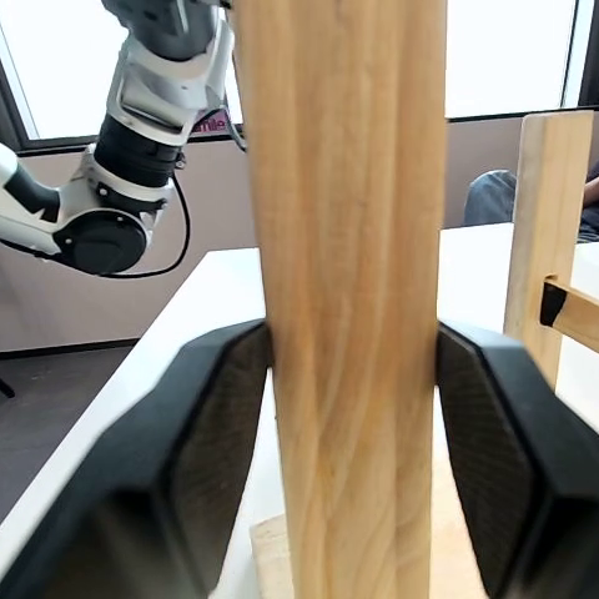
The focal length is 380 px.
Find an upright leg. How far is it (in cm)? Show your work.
Position in the image: (347, 300)
Edges: (266, 299), (436, 299)
Apparent size = 436 - 266 = 170 px
Actual size ≈ 4.1 cm
Distance = focal length · actual size / apparent size = 380 · 4.1 / 170 = 9.2 cm
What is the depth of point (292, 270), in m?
0.089
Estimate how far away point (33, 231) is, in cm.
34.5
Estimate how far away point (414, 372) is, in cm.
9.6
